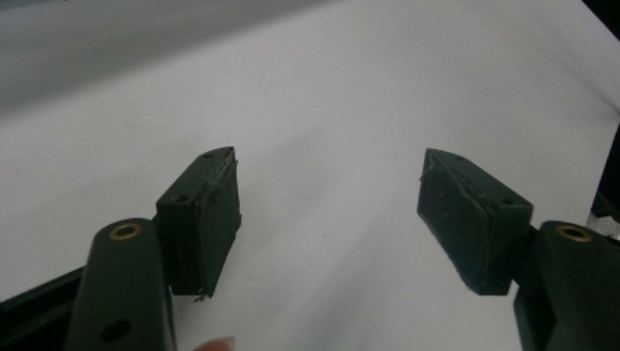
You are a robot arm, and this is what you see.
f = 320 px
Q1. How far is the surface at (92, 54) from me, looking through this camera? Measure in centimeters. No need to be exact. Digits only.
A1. 13

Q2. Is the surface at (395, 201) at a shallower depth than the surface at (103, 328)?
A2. Nope

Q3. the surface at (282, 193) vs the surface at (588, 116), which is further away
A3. surface at (588, 116)

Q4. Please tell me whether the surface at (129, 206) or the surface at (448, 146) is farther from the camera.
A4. surface at (448, 146)

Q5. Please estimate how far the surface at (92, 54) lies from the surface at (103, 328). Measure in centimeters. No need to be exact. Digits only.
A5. 12

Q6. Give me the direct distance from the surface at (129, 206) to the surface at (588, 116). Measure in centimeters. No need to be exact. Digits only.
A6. 39

